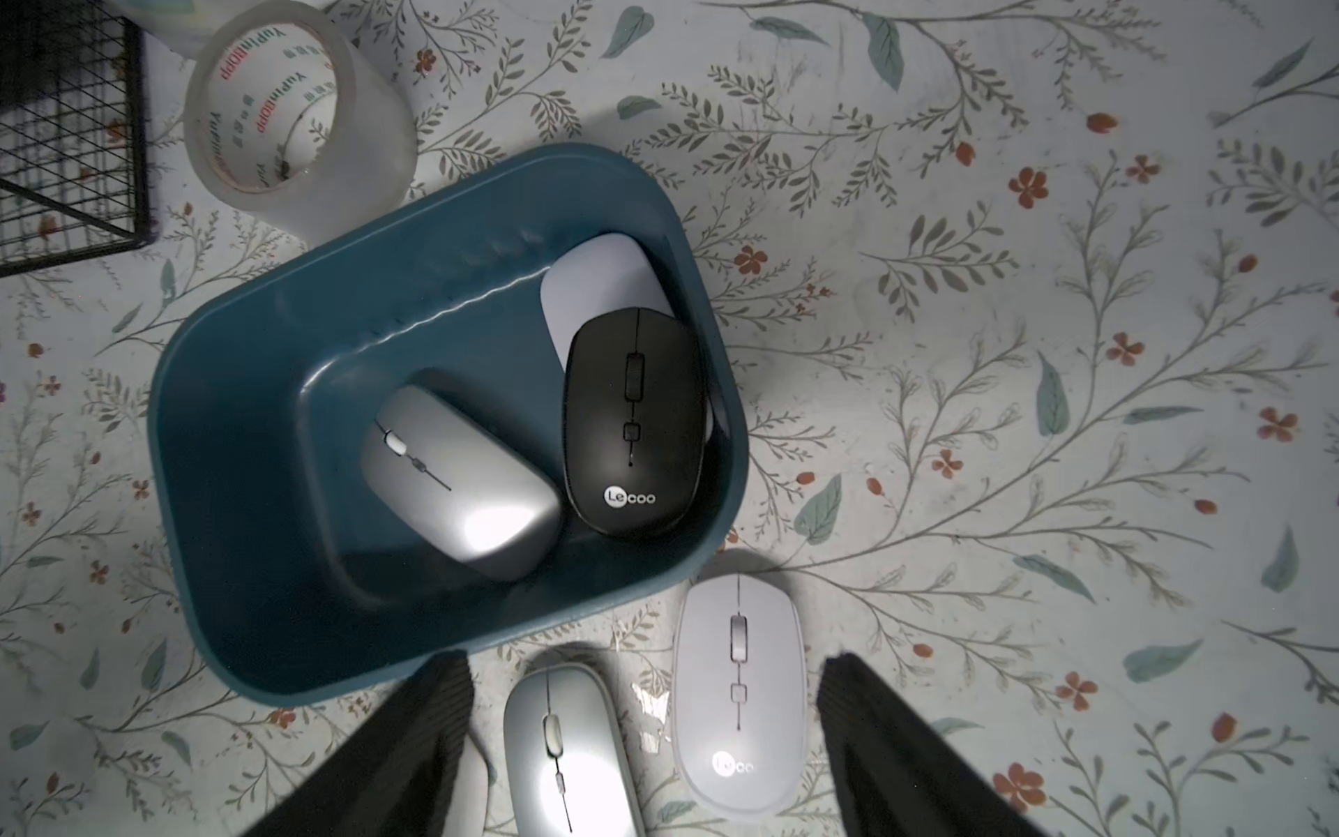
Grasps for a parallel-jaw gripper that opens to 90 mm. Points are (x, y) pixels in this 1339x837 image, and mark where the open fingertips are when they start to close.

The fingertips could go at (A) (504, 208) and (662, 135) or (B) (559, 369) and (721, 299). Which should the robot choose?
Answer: B

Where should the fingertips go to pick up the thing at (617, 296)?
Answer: [[542, 431], [599, 627]]

